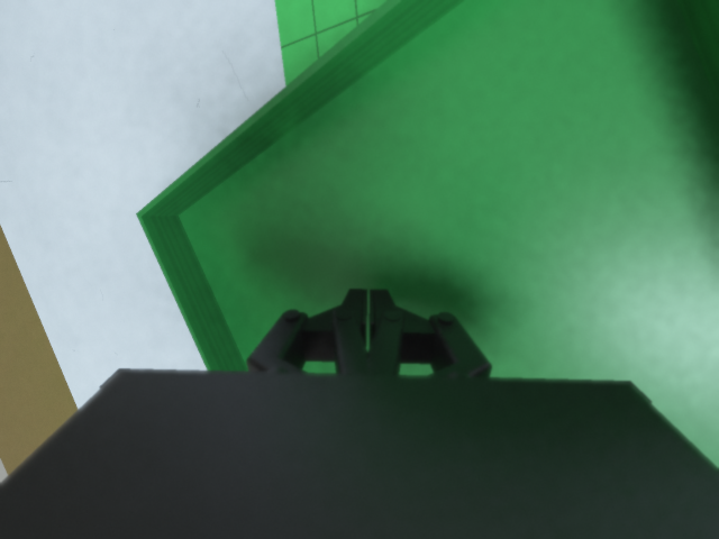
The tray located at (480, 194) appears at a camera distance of 0.09 m.
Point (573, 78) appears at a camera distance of 0.08 m.
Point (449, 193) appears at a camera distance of 0.10 m.
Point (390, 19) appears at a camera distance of 0.08 m.
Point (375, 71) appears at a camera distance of 0.10 m.
